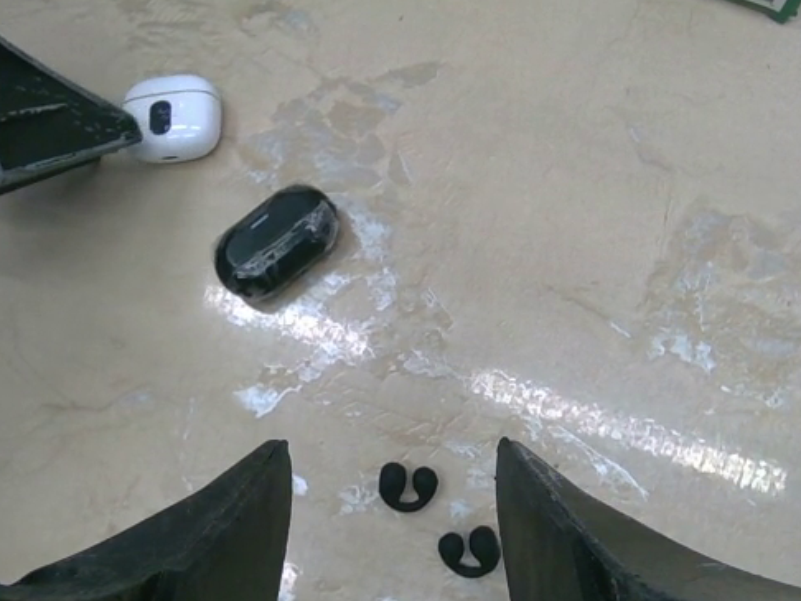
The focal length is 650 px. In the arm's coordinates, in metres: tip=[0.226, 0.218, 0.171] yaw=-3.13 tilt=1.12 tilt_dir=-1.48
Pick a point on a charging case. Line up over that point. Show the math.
Charging case: pixel (177, 111)
Spot straight below the gripper: (455, 494)
Offset right in the image ≈ -0.136 m
Offset up in the image ≈ 0.196 m
Image right, in the arm's axes = (cos(yaw), sin(yaw)) = (cos(-3.13), sin(-3.13)) = (-1.000, -0.012)
Image up, in the arm's axes = (-sin(yaw), cos(yaw)) = (0.012, -1.000)
Move = offset right · image right + offset up · image up = -0.136 · (-1.000, -0.012) + 0.196 · (0.012, -1.000) = (0.138, -0.194) m
Goal = tip + move = (0.226, 0.218) + (0.138, -0.194) = (0.364, 0.024) m
Length of the move = √(0.138² + (-0.194)²) = 0.238 m
Already lined up (within 0.02 m)? 0.238 ≥ 0.02, so no
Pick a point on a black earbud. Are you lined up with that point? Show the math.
Black earbud: pixel (393, 475)
Spot straight below the gripper: (455, 494)
Offset right in the image ≈ -0.028 m
Offset up in the image ≈ 0.009 m
Image right, in the arm's axes = (cos(yaw), sin(yaw)) = (cos(-3.13), sin(-3.13)) = (-1.000, -0.012)
Image up, in the arm's axes = (-sin(yaw), cos(yaw)) = (0.012, -1.000)
Move = offset right · image right + offset up · image up = -0.028 · (-1.000, -0.012) + 0.009 · (0.012, -1.000) = (0.028, -0.009) m
Goal = tip + move = (0.226, 0.218) + (0.028, -0.009) = (0.254, 0.209) m
Length of the move = √(0.028² + (-0.009)²) = 0.029 m
Lined up (within 0.02 m)? 0.029 ≥ 0.02, so no
